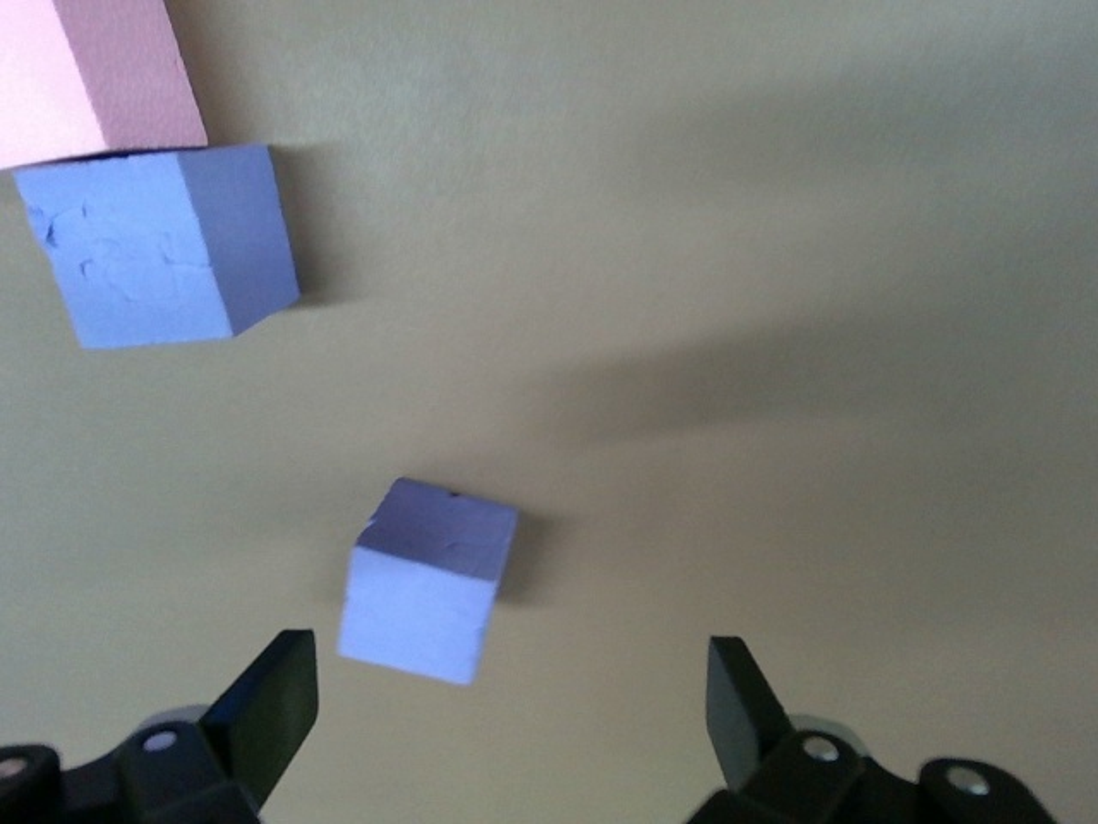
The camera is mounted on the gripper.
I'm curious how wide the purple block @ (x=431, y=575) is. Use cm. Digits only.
6.1
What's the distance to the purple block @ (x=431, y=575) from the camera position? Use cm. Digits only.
26.9
